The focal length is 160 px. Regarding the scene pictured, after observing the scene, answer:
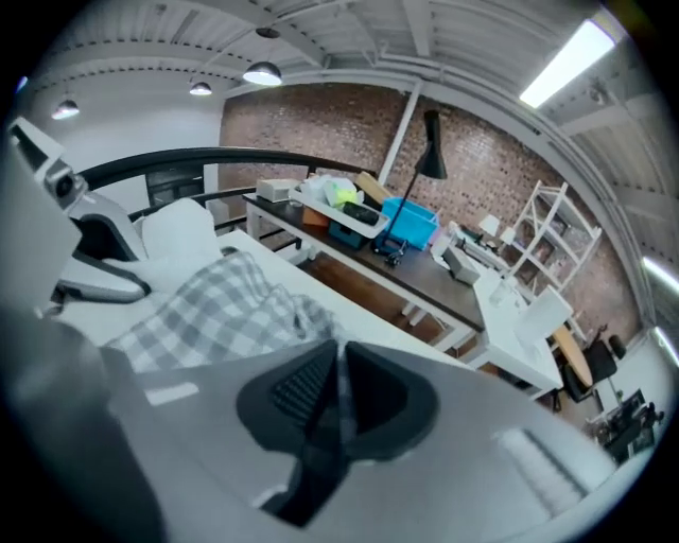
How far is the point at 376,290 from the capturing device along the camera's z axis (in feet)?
5.401

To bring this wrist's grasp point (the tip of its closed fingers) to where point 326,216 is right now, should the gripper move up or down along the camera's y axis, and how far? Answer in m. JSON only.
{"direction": "up", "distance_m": 0.242}

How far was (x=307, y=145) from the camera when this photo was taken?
270.0 cm

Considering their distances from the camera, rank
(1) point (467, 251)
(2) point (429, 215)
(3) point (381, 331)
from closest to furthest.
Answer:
1. (3) point (381, 331)
2. (2) point (429, 215)
3. (1) point (467, 251)

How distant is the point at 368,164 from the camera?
2372 millimetres

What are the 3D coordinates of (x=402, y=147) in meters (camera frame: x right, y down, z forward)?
(0.907, -1.770, 2.022)

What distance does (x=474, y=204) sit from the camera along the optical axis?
6.090ft

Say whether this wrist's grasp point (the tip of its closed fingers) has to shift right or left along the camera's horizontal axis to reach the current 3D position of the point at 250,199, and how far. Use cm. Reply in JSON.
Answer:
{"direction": "left", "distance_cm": 45.0}

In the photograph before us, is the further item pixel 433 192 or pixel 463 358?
pixel 433 192

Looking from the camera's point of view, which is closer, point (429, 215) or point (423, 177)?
point (429, 215)

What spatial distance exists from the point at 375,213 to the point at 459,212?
89.27 inches

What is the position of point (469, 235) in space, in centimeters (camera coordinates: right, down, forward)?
(154.5, -35.2, 163.7)

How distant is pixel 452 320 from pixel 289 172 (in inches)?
149.56

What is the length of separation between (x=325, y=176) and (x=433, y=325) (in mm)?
1613

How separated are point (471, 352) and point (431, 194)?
92.05 inches

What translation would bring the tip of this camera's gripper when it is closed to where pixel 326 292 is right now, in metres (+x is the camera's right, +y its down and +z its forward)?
(-0.029, 0.008, 0.245)

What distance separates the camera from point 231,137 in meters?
3.552

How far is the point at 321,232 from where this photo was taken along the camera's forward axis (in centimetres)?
61.1

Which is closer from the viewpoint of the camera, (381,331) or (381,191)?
(381,331)

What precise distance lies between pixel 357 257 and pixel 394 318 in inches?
42.62

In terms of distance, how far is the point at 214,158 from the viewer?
1.735ft

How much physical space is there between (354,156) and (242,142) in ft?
11.854

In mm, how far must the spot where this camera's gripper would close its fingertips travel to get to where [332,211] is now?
479

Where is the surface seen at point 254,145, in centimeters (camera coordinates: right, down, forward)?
(-231.1, -311.4, 329.4)

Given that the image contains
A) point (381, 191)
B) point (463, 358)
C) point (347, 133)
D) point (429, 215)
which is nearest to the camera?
point (463, 358)

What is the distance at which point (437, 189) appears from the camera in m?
2.039

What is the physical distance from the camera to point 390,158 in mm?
2055
